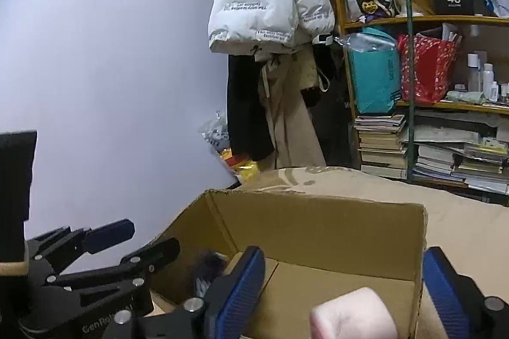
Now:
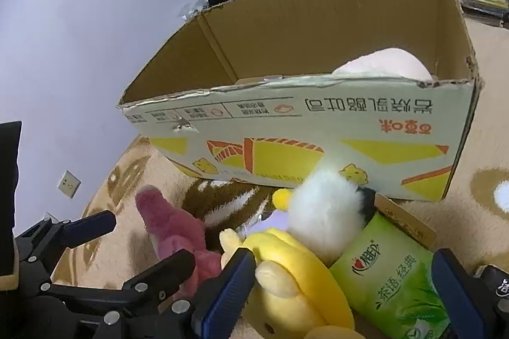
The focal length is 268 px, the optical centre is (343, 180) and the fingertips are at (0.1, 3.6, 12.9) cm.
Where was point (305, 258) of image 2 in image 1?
out of view
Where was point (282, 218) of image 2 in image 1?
out of view
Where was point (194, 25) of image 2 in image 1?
[202, 203]
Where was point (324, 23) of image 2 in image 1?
[316, 232]
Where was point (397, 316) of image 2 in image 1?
out of view
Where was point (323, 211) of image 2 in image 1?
out of view
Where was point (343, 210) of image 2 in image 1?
out of view
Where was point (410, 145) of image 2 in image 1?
out of view
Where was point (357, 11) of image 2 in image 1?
[345, 228]
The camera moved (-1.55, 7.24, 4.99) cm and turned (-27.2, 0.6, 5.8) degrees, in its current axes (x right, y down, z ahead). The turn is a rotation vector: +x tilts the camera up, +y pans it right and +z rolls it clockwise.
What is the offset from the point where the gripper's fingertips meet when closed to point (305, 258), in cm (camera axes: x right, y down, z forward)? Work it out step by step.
In image 1: out of view, so can't triangulate
Depth by eye: about 11.3 cm
Right of the camera = (x - centre x) * depth / focal length = (305 - 343) * 11.3 / 268 = -1.6 cm
Down from the camera = (y - centre y) * depth / focal length = (258 - 180) * 11.3 / 268 = 3.3 cm
Offset = (right, down, depth) - fingertips = (-1.6, 3.3, 11.3) - (0.1, 3.6, 12.9) = (-1.7, -0.3, -1.6) cm
Between the fingers? yes
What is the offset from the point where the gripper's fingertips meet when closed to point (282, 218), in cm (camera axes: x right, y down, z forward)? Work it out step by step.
In image 1: out of view, so can't triangulate
Depth by eye: about 18.8 cm
Right of the camera = (x - centre x) * depth / focal length = (282 - 343) * 18.8 / 268 = -4.3 cm
Down from the camera = (y - centre y) * depth / focal length = (218 - 180) * 18.8 / 268 = 2.7 cm
Offset = (right, down, depth) - fingertips = (-4.3, 2.7, 18.8) - (0.1, 3.6, 12.9) = (-4.4, -0.9, 5.9) cm
Between the fingers? no
